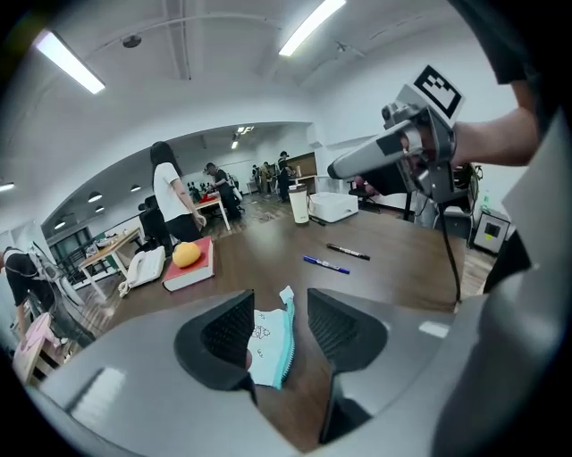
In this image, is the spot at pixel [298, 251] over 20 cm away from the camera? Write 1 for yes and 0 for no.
1
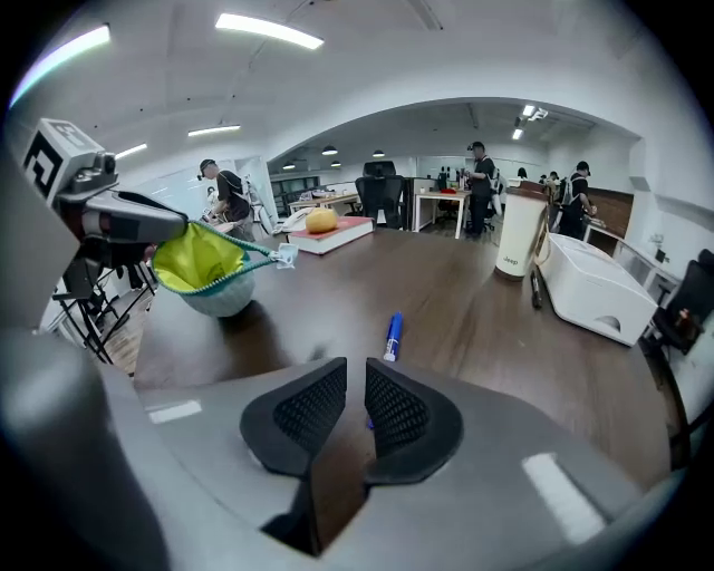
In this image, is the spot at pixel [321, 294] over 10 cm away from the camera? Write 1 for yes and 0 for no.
1
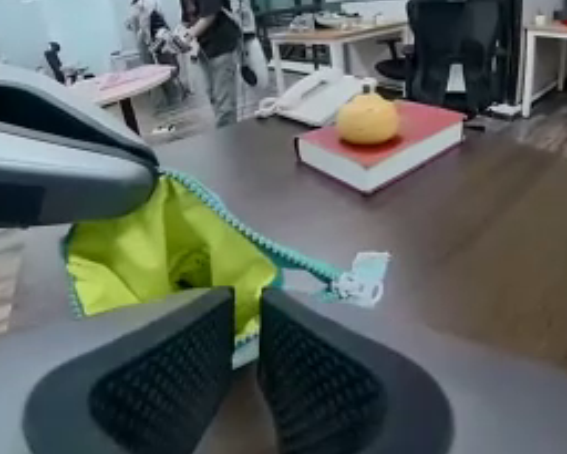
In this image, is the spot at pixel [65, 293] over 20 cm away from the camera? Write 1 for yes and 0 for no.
1
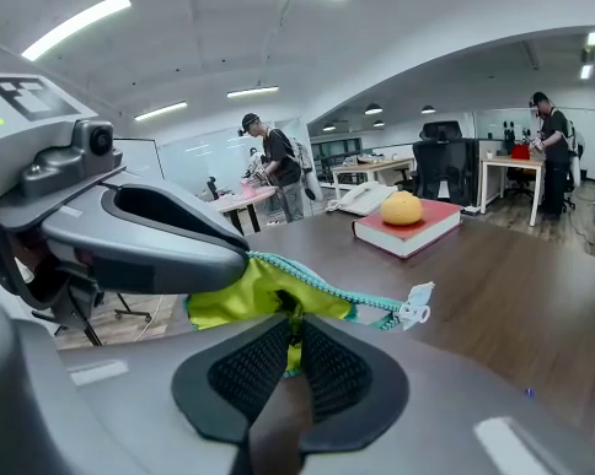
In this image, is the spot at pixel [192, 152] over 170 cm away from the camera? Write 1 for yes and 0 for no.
1
